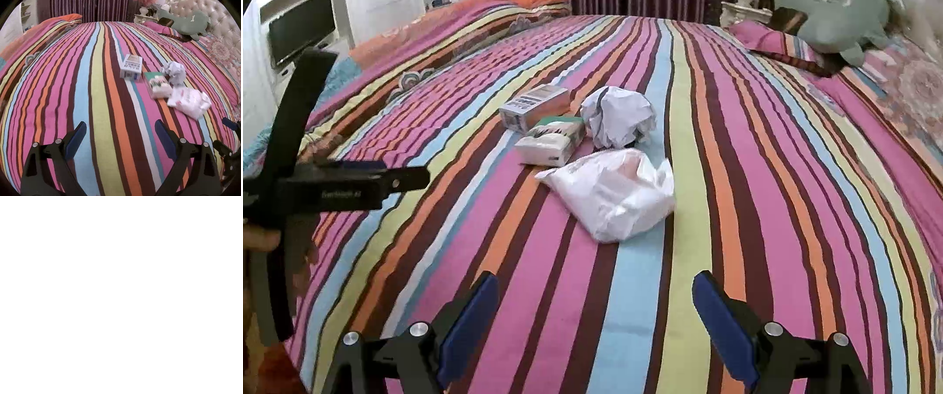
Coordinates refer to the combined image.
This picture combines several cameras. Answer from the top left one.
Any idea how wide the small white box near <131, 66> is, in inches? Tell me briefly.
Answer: Probably around 2.0 in.
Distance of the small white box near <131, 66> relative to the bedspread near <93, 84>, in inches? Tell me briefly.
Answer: Roughly 3.8 in.
